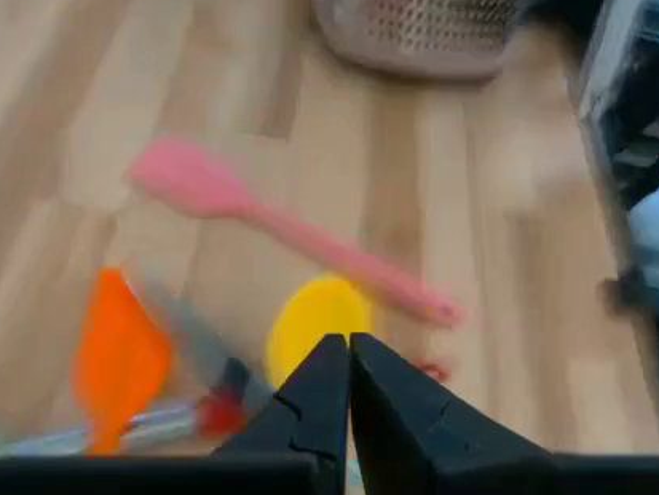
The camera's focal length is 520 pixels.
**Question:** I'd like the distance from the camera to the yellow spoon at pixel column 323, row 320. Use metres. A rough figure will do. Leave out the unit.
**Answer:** 0.24

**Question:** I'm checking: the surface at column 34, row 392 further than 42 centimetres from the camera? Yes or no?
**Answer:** No.

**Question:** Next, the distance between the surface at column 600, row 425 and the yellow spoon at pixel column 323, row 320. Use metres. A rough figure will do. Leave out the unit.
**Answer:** 0.17

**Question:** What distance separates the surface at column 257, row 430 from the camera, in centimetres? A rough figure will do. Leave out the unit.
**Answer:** 6

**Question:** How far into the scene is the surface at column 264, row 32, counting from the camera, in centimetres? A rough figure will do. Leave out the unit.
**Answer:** 39

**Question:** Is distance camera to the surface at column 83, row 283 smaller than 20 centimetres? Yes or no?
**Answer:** No.

